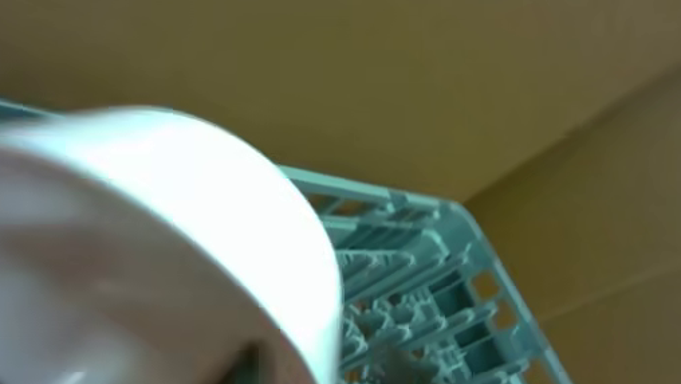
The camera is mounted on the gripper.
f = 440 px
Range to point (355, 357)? 12.7 inches
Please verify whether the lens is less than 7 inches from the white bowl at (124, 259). yes
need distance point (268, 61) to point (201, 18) 2.0 inches
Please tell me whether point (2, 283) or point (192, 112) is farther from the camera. point (192, 112)
